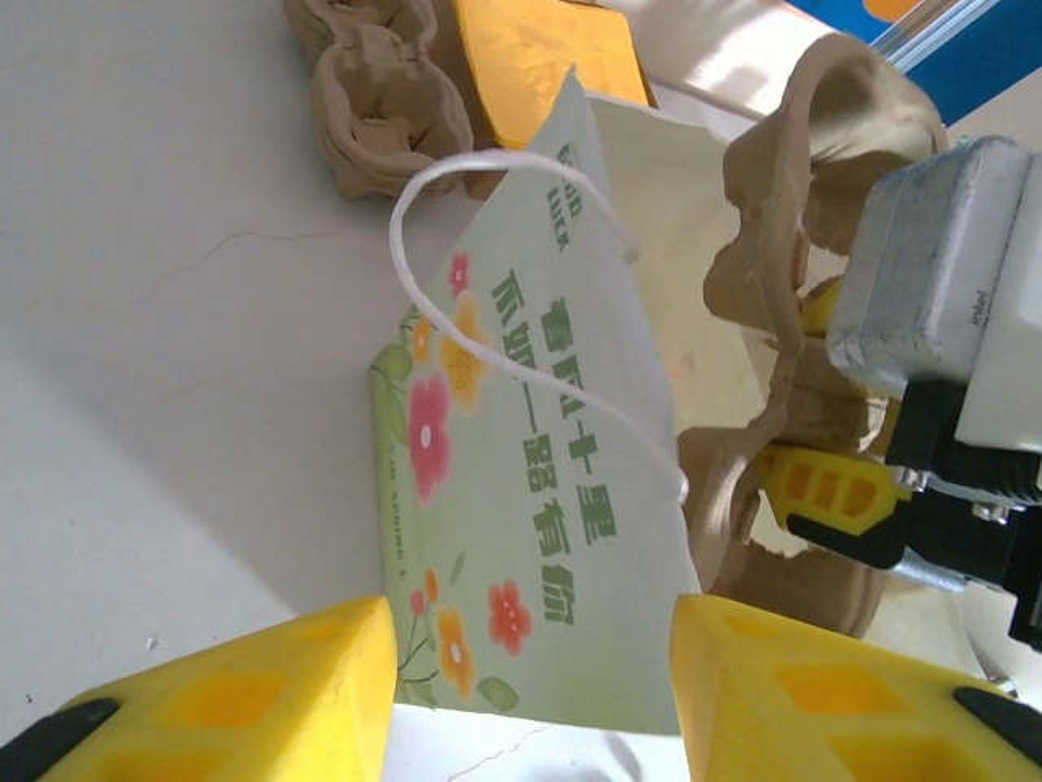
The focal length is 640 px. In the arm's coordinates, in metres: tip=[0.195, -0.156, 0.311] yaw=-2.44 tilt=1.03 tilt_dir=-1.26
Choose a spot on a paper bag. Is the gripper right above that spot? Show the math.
Paper bag: pixel (538, 561)
Where the gripper would land: (223, 686)
Offset right in the image ≈ 0.078 m
Offset up in the image ≈ 0.039 m
Image right, in the arm's axes = (cos(yaw), sin(yaw)) = (cos(-2.44), sin(-2.44)) = (-0.764, -0.645)
Image up, in the arm's axes = (-sin(yaw), cos(yaw)) = (0.645, -0.764)
Move = offset right · image right + offset up · image up = 0.078 · (-0.764, -0.645) + 0.039 · (0.645, -0.764) = (-0.034, -0.080) m
Target = tip + move = (0.195, -0.156) + (-0.034, -0.080) = (0.161, -0.236) m
Distance to move = √((-0.034)² + (-0.080)²) = 0.087 m
Lined up (within 0.02 m)? 0.087 ≥ 0.02, so no
